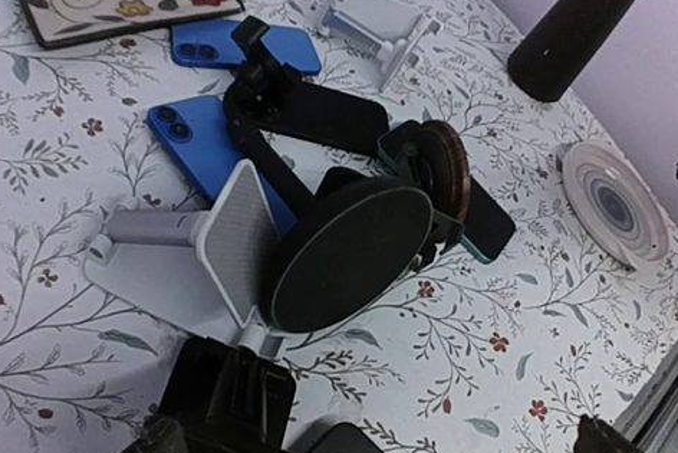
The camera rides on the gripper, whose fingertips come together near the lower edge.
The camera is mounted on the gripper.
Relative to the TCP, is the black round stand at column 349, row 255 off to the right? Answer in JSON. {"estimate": false}
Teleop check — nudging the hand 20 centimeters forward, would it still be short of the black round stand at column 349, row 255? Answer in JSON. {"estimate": false}
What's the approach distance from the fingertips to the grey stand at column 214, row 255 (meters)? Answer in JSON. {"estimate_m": 0.120}
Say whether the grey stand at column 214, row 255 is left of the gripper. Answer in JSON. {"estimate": true}
